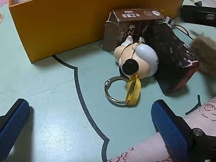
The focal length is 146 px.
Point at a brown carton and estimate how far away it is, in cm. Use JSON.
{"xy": [128, 29], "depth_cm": 13.7}
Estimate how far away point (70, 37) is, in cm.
14.8
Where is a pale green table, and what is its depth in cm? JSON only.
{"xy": [8, 85], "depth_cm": 13.2}
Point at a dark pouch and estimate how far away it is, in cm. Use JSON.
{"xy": [173, 57], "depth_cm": 10.9}
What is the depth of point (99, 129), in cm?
10.8
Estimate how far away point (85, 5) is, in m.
0.125
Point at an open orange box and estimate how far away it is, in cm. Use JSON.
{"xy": [81, 19], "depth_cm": 13.6}
